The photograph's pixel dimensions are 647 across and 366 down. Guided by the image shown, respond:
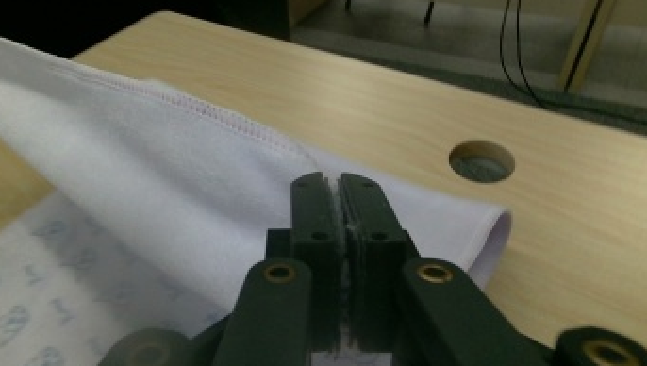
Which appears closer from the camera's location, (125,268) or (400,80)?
(125,268)

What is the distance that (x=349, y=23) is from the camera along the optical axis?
6.223 ft

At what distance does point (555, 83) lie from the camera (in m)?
1.426

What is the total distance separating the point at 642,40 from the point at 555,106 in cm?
48.7

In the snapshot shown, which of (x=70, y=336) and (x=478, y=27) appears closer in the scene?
(x=70, y=336)

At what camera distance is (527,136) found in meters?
0.348

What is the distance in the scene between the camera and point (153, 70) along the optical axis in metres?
0.496

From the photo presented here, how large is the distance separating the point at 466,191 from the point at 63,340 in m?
0.302

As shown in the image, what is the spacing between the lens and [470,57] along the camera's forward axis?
1.593 meters

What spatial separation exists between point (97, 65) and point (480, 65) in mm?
1379

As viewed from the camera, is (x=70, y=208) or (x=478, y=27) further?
(x=478, y=27)

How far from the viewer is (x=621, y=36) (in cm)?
154.6

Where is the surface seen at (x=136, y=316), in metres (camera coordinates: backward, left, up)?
(-0.269, 0.127, -0.091)

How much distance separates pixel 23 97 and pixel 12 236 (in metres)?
0.167

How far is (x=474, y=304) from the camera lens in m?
0.063

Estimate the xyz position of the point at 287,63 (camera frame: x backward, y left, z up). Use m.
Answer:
(-0.473, 0.042, 0.139)

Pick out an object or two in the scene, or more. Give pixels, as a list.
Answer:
- cloth (132, 174)

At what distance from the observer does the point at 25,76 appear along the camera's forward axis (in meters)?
0.225
